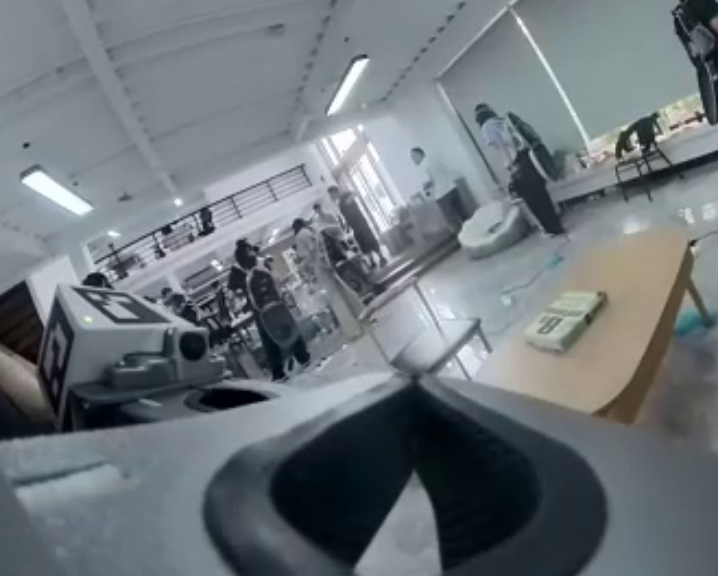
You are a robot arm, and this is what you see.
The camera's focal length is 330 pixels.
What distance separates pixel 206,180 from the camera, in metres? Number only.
4.424
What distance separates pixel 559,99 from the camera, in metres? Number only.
3.158
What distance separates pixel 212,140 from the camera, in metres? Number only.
3.917
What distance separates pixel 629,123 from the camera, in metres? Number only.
2.611
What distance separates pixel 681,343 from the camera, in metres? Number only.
0.993
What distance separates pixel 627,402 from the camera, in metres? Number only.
0.621
